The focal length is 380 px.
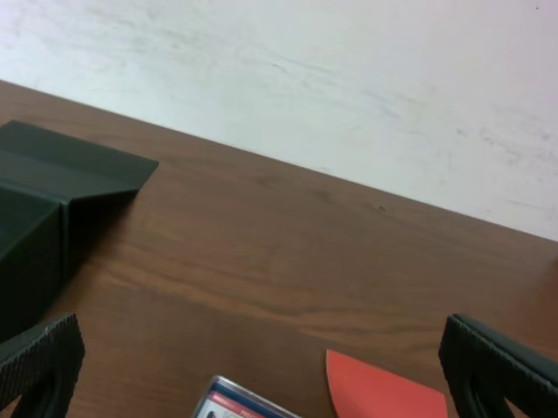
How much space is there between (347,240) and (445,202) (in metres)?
0.255

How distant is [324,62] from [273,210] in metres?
0.227

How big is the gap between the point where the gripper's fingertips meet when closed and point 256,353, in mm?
217

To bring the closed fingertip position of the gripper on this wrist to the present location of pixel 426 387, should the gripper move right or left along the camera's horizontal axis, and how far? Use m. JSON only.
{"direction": "right", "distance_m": 0.124}

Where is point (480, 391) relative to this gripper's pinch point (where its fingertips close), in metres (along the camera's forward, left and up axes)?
(-0.009, -0.050, -0.006)

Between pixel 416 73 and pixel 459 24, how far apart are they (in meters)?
0.076

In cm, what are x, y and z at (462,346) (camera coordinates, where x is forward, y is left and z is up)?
(8.9, -4.2, -3.2)

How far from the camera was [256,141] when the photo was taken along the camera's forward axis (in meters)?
0.597

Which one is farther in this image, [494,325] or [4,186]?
[494,325]

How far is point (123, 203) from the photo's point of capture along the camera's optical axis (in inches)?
15.80

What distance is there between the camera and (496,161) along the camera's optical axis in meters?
0.600

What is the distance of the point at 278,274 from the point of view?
38.4 centimetres

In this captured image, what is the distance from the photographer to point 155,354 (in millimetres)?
268

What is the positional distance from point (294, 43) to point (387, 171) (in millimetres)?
245

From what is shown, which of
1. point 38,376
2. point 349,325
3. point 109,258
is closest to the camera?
point 38,376

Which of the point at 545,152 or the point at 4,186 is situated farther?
the point at 545,152

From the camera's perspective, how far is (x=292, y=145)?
598 millimetres

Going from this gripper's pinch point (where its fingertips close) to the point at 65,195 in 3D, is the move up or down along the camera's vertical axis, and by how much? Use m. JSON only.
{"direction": "up", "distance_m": 0.044}

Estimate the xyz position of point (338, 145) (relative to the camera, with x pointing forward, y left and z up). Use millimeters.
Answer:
(595, -93, 99)

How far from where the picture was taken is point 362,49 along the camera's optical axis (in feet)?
1.717

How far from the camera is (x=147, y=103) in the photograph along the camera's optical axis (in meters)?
0.573

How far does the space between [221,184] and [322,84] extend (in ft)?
0.684

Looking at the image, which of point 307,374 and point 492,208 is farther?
point 492,208

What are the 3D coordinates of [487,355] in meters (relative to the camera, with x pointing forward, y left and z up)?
(0.080, -0.043, -0.030)

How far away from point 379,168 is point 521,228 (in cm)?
27.3

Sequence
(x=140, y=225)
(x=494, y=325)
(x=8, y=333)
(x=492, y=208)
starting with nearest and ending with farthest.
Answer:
1. (x=8, y=333)
2. (x=140, y=225)
3. (x=494, y=325)
4. (x=492, y=208)

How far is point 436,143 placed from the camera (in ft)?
1.928
